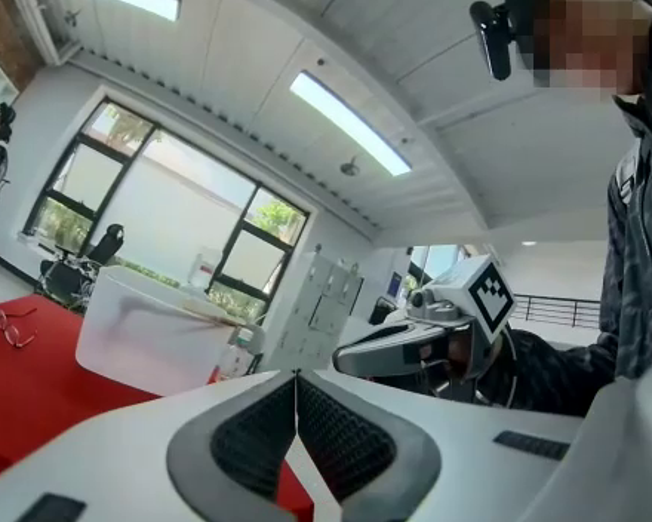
- more distant: point (415,279) or point (335,55): Point (415,279).
- point (159,297) depth value: 0.62 m.
- point (286,340) depth estimate: 2.90 m.
- distance between point (402,245) and point (335,55): 2.93 m.
- farther from viewpoint point (436,257) vs point (402,245): Point (436,257).
